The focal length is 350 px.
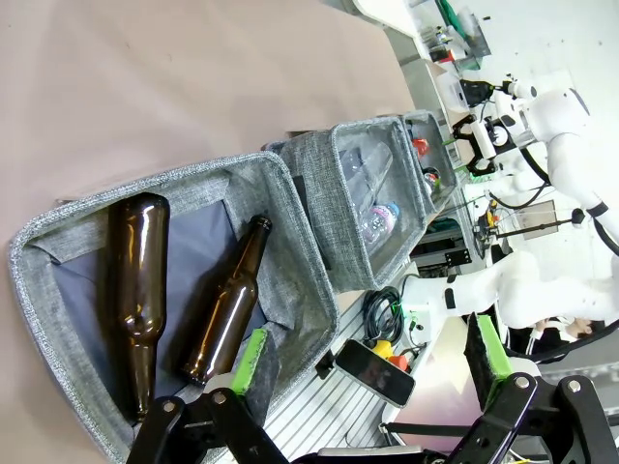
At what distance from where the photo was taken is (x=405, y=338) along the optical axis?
92.4cm

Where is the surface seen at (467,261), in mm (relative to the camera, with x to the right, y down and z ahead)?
(1050, 161, 2168)

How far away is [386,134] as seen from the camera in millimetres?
629

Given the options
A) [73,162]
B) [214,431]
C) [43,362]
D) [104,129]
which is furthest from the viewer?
[104,129]

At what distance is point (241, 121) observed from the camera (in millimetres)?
444

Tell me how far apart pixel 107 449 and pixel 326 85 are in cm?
64.7

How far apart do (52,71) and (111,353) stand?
0.28 metres

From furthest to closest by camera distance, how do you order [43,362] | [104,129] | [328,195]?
1. [328,195]
2. [104,129]
3. [43,362]

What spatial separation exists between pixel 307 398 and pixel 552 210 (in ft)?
8.54

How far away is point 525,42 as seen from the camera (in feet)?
8.11

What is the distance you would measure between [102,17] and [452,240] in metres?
2.24

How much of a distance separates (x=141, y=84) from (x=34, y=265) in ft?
0.73

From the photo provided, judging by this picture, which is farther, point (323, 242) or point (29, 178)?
point (323, 242)

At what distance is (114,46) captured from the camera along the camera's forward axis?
30.4cm

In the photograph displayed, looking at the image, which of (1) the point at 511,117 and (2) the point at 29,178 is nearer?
(2) the point at 29,178

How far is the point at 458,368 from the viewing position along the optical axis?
1.08 meters

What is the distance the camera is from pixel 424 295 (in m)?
0.93

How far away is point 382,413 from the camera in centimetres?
80.7

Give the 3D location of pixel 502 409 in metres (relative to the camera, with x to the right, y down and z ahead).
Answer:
(0.053, 0.047, 0.078)

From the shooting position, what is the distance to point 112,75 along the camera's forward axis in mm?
302

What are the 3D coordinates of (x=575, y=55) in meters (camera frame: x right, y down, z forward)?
(2.446, -1.668, 2.224)

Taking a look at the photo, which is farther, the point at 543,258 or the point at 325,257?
the point at 543,258

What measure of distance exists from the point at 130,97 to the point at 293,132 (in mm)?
267
